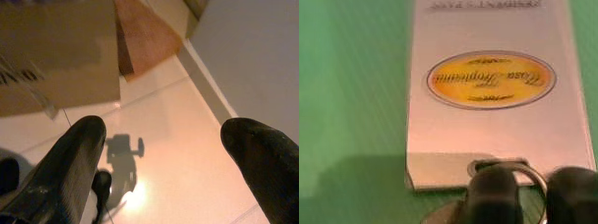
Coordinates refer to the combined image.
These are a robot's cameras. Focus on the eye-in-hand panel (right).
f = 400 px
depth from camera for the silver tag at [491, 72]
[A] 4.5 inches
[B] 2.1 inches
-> A
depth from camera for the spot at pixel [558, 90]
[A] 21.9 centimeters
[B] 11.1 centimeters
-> B
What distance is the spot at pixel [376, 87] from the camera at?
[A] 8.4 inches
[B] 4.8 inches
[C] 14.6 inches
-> B
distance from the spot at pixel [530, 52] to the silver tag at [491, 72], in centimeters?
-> 1.4 centimeters
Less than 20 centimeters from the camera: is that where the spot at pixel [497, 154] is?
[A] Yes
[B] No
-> A
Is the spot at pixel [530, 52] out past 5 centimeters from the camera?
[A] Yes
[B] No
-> A
